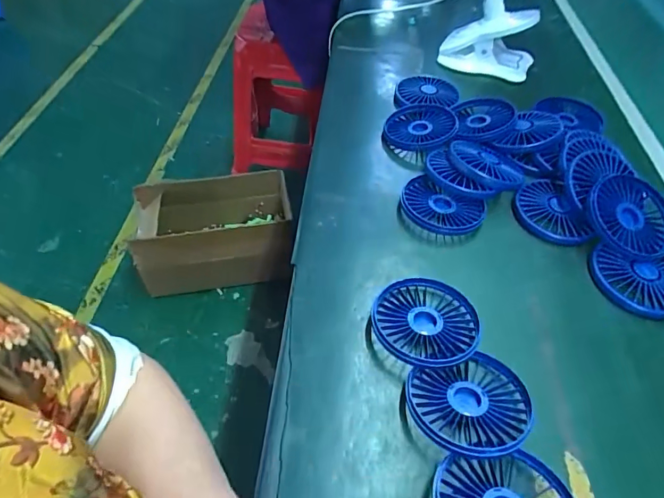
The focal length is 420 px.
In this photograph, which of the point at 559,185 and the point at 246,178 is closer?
the point at 559,185

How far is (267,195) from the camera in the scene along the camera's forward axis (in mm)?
1240

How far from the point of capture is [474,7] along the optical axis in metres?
0.77

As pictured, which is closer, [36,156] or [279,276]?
[279,276]

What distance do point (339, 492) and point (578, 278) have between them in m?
0.30

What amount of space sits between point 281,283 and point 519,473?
3.188 feet

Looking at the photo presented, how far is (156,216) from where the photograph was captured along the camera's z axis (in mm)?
1156

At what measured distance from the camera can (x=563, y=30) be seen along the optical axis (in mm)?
745

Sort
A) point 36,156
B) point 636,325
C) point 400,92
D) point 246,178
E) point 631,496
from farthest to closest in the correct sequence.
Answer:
point 36,156 → point 246,178 → point 400,92 → point 636,325 → point 631,496

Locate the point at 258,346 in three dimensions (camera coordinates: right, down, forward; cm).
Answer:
(-19.3, 25.6, 111.3)

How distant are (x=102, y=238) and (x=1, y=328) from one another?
4.179 feet

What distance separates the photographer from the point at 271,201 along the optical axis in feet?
4.14

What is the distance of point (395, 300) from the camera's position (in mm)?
369

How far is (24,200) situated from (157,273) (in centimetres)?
73.4

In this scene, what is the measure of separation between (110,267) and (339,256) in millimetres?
1036

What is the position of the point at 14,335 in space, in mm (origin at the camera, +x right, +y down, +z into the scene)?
(-156, 42, 208)

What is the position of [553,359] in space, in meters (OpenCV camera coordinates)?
(0.183, 0.092, 0.351)

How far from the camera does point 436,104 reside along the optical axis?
559mm

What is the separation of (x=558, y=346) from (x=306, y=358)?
0.21 metres

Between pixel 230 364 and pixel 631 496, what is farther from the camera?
pixel 230 364

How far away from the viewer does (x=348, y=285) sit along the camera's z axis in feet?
1.29

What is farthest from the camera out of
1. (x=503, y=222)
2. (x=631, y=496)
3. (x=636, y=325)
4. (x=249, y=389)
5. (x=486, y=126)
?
(x=249, y=389)

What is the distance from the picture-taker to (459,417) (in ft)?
0.99
